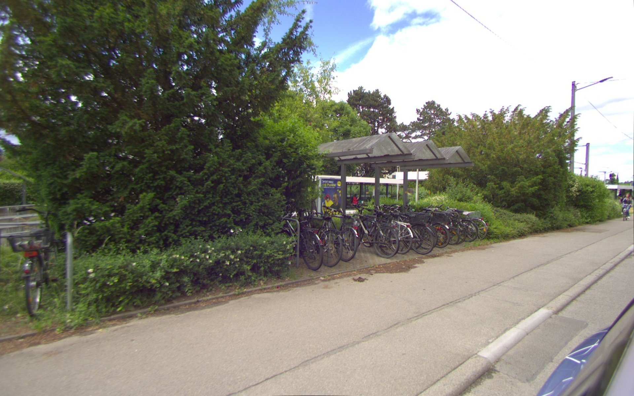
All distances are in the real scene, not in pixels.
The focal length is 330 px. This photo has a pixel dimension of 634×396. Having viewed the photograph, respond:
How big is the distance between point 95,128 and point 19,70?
3.10ft

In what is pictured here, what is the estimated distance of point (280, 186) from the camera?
7.19 meters

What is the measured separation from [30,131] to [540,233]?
15227 millimetres

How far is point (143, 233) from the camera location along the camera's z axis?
4.58 meters

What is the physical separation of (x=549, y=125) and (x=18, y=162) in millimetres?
17960

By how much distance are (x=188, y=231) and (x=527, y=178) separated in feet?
43.3

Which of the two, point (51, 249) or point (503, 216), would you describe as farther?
point (503, 216)

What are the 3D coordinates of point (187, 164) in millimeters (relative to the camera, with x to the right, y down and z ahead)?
(-1824, -421, 4772)

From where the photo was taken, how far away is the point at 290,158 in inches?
272

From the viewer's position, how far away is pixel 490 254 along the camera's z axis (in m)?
7.96

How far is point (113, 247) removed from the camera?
4.20 meters

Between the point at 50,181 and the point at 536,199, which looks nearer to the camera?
the point at 50,181

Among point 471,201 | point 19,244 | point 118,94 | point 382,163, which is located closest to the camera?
point 19,244

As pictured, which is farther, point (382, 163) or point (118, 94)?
point (382, 163)

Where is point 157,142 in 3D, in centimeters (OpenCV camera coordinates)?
(-205, -65, 430)

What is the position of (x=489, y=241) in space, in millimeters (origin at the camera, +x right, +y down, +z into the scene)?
(5528, 1417, 10223)

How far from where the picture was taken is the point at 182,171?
15.7 ft

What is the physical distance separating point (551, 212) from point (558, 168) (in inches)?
71.8

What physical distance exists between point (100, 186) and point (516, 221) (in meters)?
13.2

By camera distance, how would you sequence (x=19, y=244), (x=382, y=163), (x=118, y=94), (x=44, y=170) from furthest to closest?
(x=382, y=163), (x=118, y=94), (x=44, y=170), (x=19, y=244)

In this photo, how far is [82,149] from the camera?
13.9 feet

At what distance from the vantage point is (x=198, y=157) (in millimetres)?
4810

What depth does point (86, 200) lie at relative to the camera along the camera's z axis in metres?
4.98
